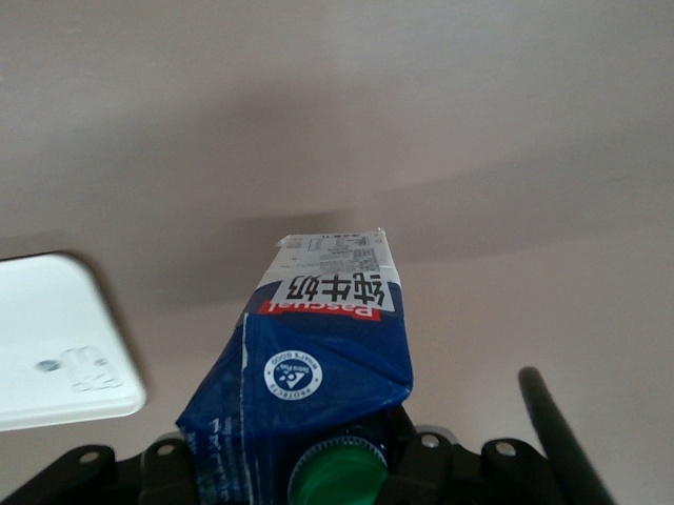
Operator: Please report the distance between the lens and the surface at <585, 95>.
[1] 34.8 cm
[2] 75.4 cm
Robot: 1
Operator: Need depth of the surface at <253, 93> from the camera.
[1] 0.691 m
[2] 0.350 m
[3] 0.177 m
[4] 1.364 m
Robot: 2
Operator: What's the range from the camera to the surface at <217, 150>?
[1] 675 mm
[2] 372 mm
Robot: 2
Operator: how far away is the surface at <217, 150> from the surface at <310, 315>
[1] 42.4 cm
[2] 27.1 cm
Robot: 2
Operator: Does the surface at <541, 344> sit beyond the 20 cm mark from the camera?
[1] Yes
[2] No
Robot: 1
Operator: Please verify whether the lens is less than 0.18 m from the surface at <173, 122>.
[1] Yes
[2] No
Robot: 2
